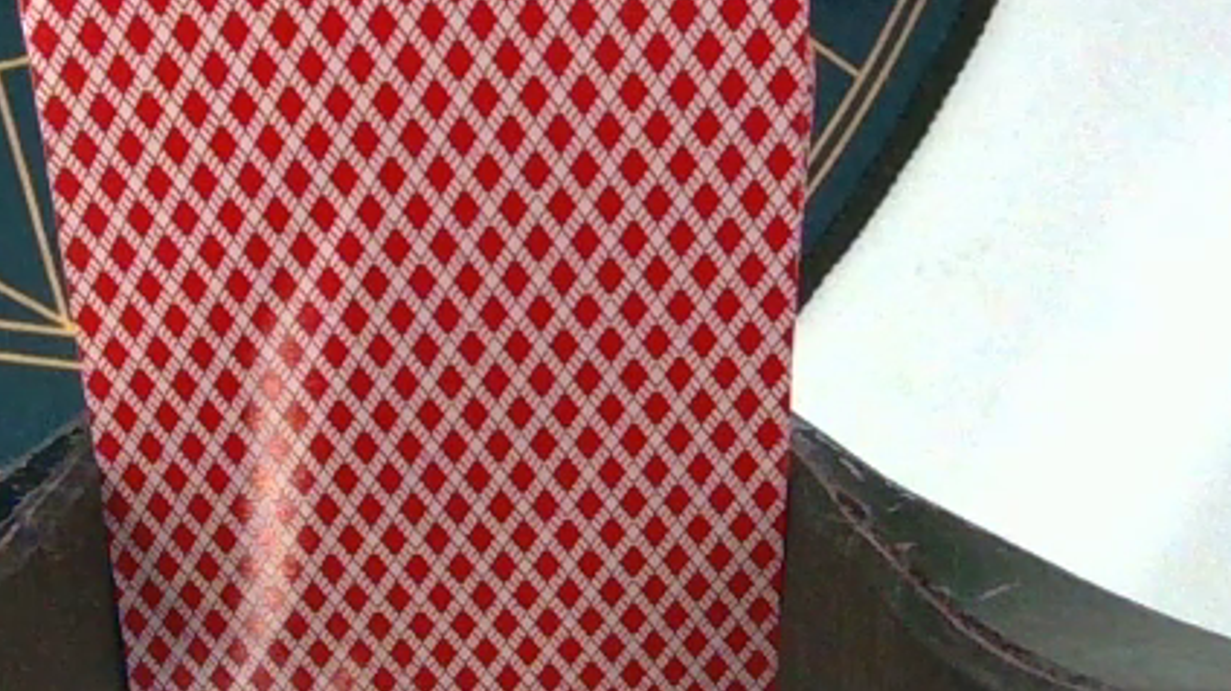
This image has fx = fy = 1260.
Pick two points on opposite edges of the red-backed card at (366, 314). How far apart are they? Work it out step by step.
Real span ≈ 6.1 cm
Opposite edges: (80, 328), (794, 294)
Span in the image = √((794 − 80)² + (328 − 294)²) = 715 px
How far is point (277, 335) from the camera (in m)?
0.107
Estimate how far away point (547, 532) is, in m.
0.113
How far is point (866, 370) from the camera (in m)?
0.316
